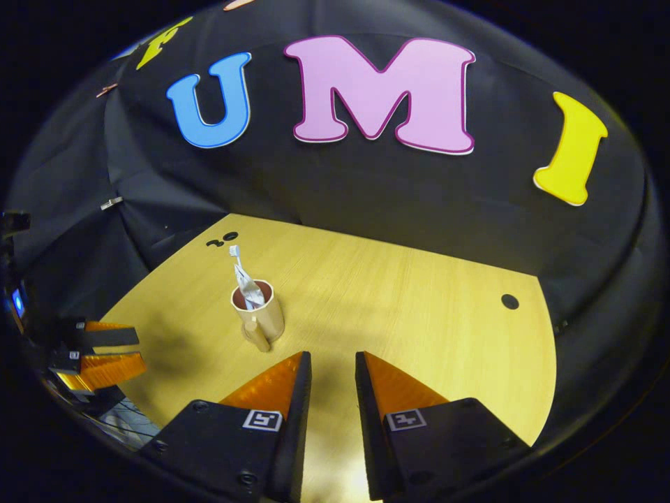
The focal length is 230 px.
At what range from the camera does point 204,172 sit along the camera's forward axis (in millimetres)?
615

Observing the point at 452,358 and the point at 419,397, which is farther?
the point at 452,358

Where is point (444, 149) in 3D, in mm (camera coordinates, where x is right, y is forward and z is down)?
(198, 331, -210)

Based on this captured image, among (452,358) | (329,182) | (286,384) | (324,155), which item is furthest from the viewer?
(329,182)

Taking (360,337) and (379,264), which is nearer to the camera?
(360,337)

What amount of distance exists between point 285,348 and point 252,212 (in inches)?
21.52

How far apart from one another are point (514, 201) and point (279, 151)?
0.523m

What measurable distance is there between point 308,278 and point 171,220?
69.6 centimetres

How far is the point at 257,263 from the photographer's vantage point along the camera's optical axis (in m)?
0.565

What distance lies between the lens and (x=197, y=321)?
406 mm

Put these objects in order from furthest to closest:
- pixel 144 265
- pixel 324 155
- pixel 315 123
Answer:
pixel 144 265
pixel 324 155
pixel 315 123

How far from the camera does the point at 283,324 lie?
393 millimetres

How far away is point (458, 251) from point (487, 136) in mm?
322

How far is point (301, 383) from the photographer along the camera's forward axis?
0.328 feet

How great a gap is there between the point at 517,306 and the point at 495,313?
7.6cm

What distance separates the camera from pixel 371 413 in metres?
0.072

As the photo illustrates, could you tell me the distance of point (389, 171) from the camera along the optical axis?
0.415 metres

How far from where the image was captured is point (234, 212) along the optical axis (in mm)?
761

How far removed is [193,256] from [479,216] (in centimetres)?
78.9

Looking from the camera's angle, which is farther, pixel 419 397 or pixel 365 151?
pixel 365 151

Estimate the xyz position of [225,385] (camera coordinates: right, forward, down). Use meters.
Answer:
(-0.189, 0.289, 0.261)

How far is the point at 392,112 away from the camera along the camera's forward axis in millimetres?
315

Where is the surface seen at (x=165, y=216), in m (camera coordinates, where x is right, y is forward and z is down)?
(-0.697, 0.724, -0.169)
